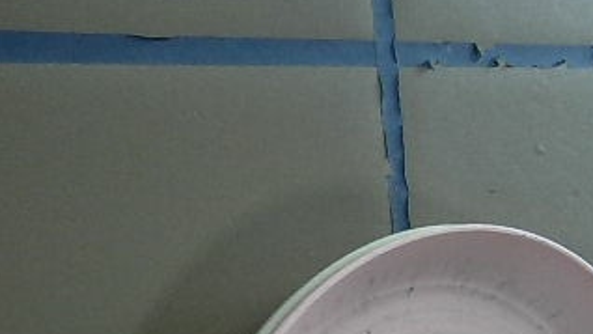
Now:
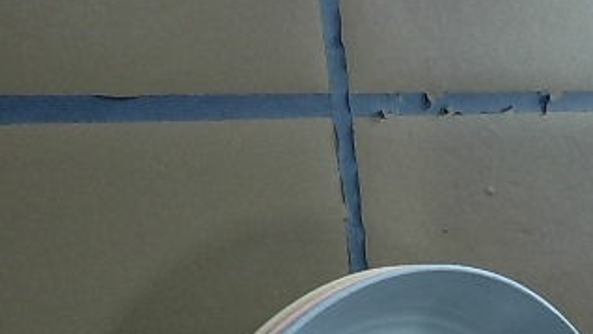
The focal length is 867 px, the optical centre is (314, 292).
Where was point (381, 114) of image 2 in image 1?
[428, 65]
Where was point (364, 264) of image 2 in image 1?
[407, 224]
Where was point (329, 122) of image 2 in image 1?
[373, 71]
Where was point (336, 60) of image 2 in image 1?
[382, 5]
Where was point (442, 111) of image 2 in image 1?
[492, 63]
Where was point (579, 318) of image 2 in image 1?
out of view
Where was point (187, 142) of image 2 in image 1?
[222, 88]
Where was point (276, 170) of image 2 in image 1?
[316, 121]
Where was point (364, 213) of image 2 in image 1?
[407, 170]
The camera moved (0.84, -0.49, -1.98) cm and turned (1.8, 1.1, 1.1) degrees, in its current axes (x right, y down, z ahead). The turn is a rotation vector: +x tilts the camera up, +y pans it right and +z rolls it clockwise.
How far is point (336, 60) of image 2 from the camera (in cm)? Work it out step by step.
Match in image 1: (382, 5)
Lens distortion: small
Without the rotation = (382, 5) rotated by (-1.8, -1.1, -1.1) degrees = (359, 34)
Parallax in y = 34 - 60 = -26 px
Pixels from centre = 34 - 292 = -258 px
Depth = (focal length * move down - pixels from centre * move ahead) / parallax = (867 * (-0.49) - (-258) * (-1.98)) / (-26) = (-424.83 - 510.84) / (-26) = -935.67 / (-26) = 36.0 cm
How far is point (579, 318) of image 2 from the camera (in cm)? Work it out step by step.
Match in image 1: out of view, so can't triangulate
Depth ~ 44.3 cm
